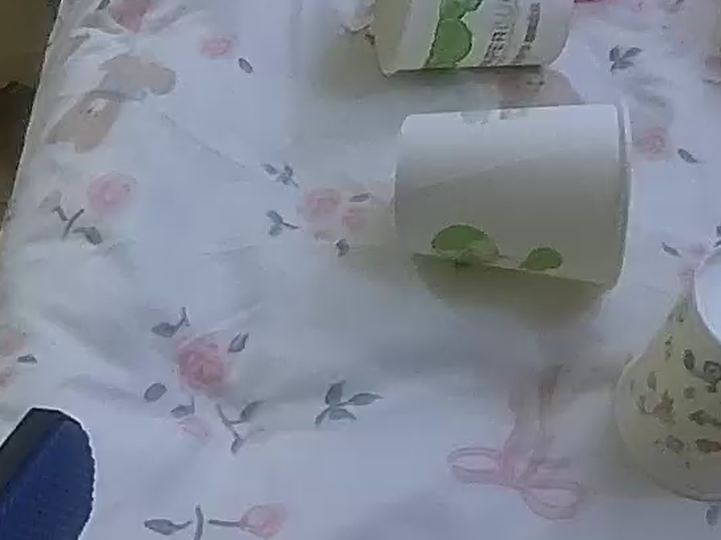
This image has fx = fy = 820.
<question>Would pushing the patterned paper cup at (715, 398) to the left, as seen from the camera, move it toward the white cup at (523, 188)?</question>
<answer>yes</answer>
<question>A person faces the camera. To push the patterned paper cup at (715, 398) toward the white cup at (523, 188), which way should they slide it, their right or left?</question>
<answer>right</answer>
